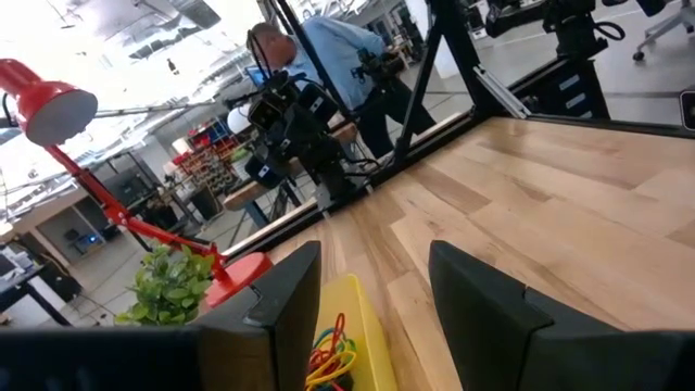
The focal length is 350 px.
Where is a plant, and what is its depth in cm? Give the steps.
Pixel: (172, 282)
Opposite edges: (135, 277), (198, 303)
Apparent size = √((198 - 135)² + (303 - 277)²) = 68 px
Physical size ≈ 9.4 cm
Distance = focal length × physical size / apparent size = 350 × 9.4 / 68 = 48.4 cm
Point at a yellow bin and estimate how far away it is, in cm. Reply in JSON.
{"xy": [343, 298], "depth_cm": 37.3}
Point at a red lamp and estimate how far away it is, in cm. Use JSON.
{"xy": [57, 108], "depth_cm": 58.3}
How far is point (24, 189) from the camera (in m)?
3.96
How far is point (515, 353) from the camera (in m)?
0.06
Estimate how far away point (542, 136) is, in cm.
54.2
